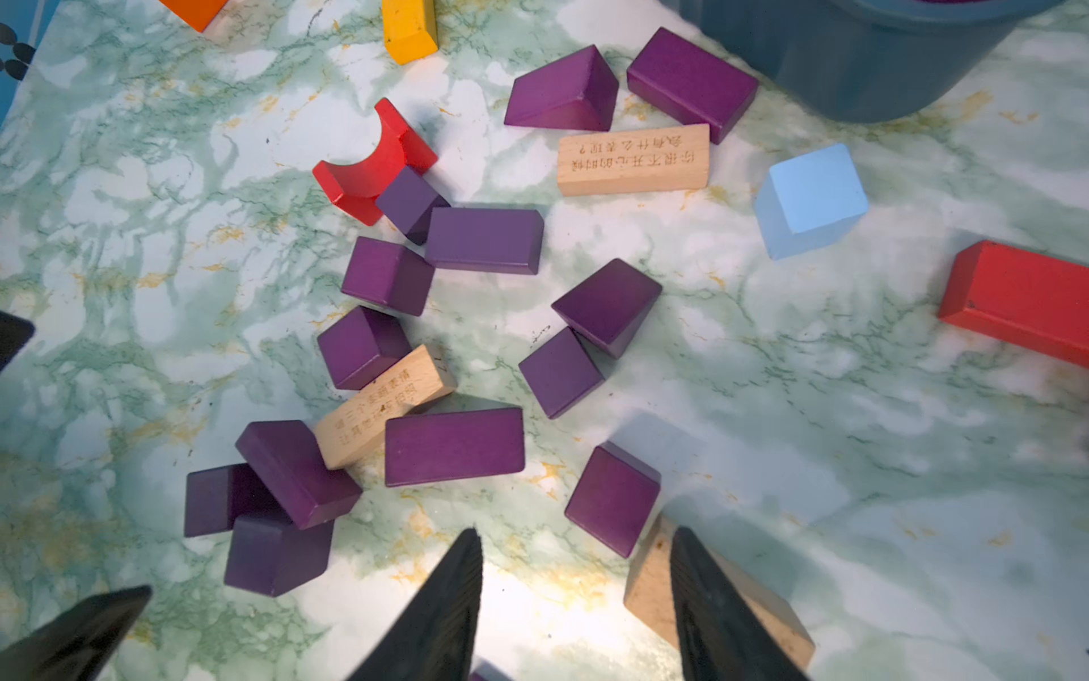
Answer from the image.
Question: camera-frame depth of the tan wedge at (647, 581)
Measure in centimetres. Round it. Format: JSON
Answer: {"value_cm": 14}

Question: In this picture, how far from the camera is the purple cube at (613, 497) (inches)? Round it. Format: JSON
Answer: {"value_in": 6}

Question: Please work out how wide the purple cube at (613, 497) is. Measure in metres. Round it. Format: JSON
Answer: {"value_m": 0.03}

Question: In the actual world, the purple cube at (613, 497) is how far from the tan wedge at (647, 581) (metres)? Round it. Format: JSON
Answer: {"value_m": 0.03}

